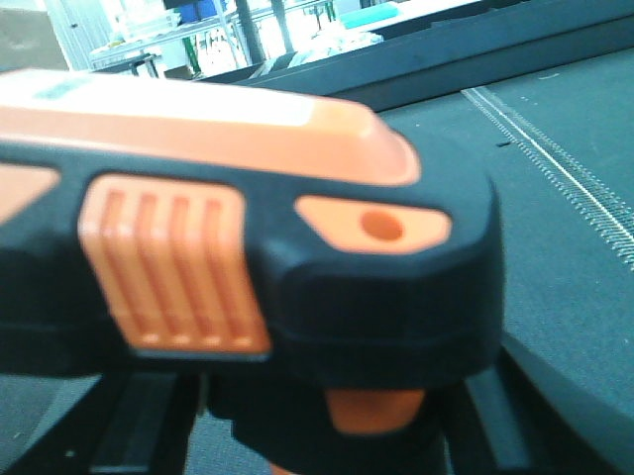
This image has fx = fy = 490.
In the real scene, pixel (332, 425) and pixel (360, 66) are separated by 615mm, point to point.
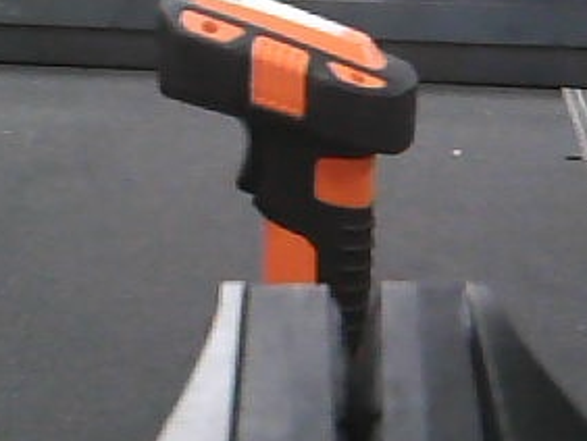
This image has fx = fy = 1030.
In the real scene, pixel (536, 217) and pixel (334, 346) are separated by 572mm, point to point.
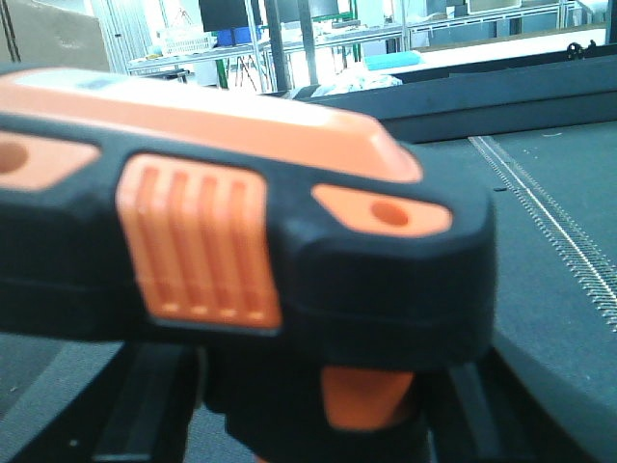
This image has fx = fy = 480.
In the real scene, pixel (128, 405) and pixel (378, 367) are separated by 44mm, point to point.
